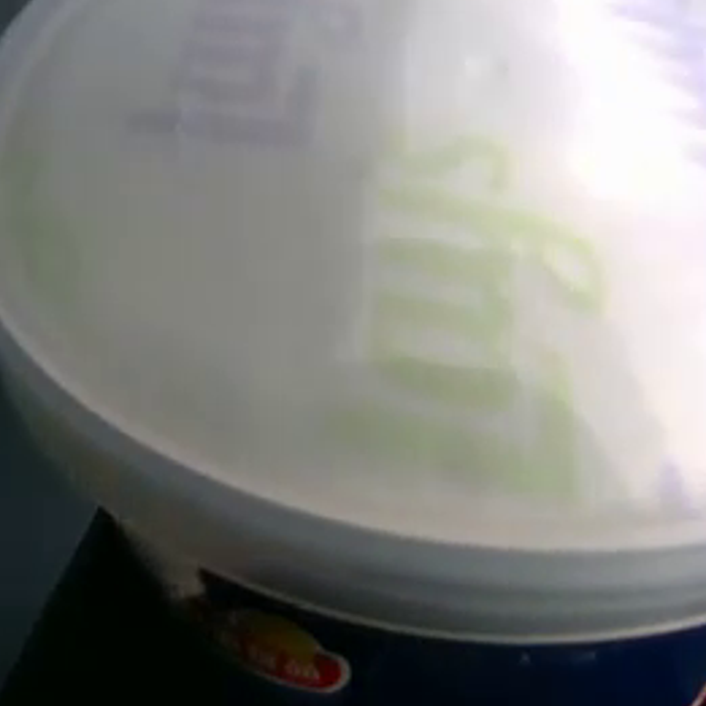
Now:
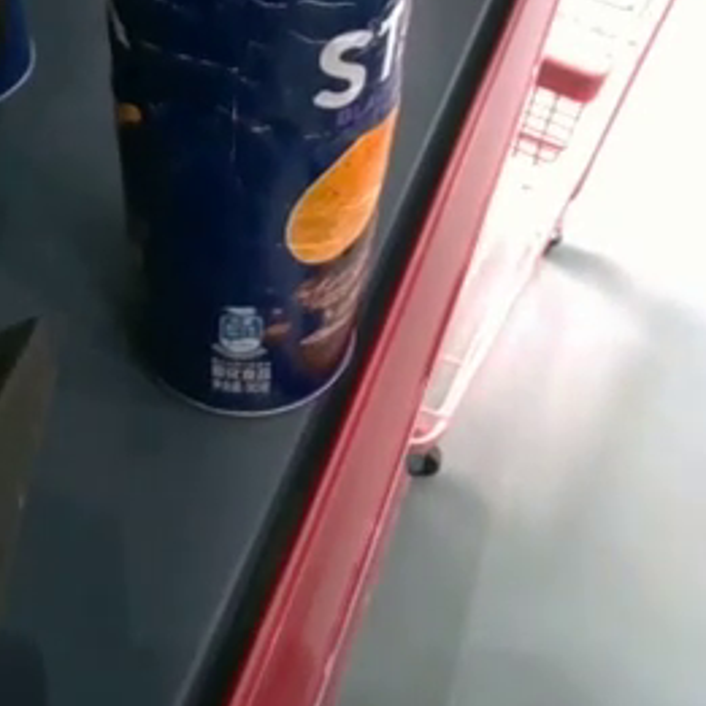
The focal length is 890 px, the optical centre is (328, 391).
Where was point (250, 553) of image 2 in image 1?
out of view
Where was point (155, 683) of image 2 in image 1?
out of view
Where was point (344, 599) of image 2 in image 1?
out of view
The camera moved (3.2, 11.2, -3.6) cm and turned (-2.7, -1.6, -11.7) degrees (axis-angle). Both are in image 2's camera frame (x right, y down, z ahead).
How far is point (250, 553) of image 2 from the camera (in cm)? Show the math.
Same point in image 1: out of view, so can't triangulate
Depth by eye ≈ 23.4 cm
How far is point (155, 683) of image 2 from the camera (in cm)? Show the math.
Same point in image 1: out of view, so can't triangulate
Depth by eye ≈ 21.3 cm
